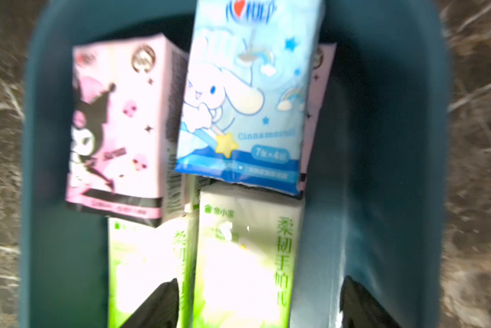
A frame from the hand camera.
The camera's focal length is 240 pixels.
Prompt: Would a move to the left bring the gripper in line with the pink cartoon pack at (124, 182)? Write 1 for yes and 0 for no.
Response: 1

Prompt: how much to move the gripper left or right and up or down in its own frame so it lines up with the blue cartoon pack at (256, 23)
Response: 0.001 m left, 0.089 m up

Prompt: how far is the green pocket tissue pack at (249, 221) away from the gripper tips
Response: 0.031 m

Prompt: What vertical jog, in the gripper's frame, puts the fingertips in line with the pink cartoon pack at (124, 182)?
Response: 0.033 m up

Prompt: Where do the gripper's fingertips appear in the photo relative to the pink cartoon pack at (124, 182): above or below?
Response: below

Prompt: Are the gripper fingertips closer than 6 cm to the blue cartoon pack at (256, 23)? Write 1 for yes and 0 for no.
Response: 0

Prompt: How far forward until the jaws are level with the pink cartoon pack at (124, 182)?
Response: 0.022 m

